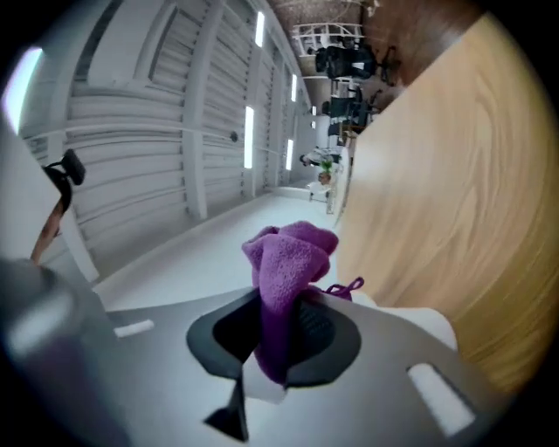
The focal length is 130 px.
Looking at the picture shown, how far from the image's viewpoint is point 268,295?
8.2 cm

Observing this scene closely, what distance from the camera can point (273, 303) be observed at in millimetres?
80

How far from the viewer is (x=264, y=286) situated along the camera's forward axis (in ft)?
0.278

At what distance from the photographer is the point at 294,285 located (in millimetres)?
79

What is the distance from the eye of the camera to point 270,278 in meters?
0.084

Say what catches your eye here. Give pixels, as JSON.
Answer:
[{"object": "cloth", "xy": [285, 263]}]

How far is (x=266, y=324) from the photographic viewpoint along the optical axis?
8.1 cm
